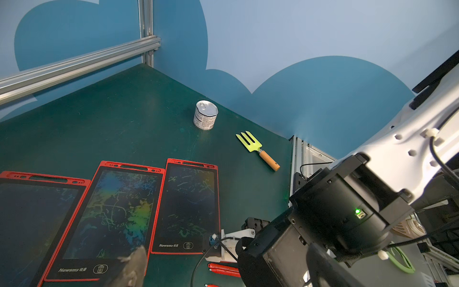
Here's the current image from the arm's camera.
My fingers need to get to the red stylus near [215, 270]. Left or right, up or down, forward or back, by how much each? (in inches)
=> Left 0.8 inches, down 9.7 inches, forward 5.0 inches.
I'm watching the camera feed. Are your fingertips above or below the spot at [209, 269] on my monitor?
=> Above.
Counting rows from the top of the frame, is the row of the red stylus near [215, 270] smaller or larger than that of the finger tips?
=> Larger.
